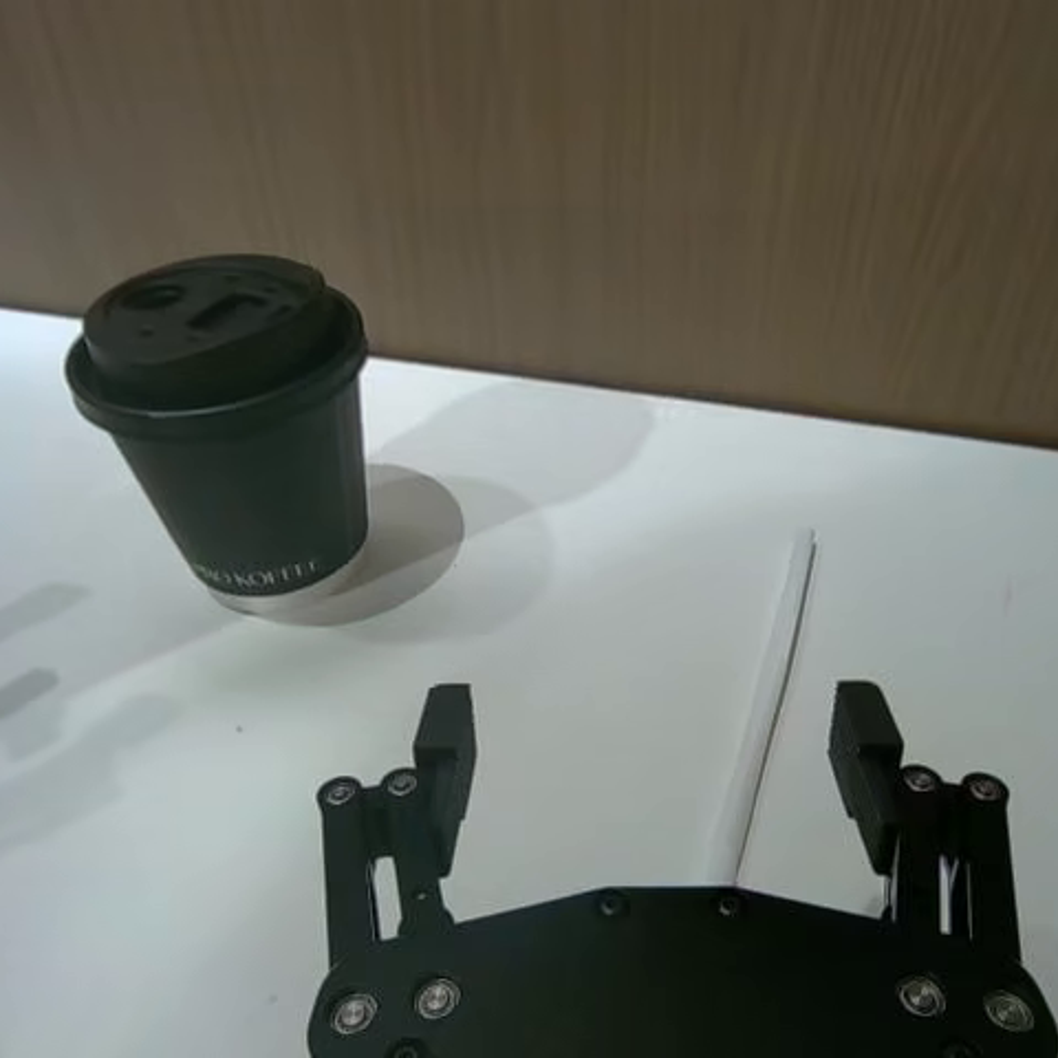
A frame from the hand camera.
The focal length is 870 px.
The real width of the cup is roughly 8.4 cm.
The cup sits 24.4 cm from the camera.
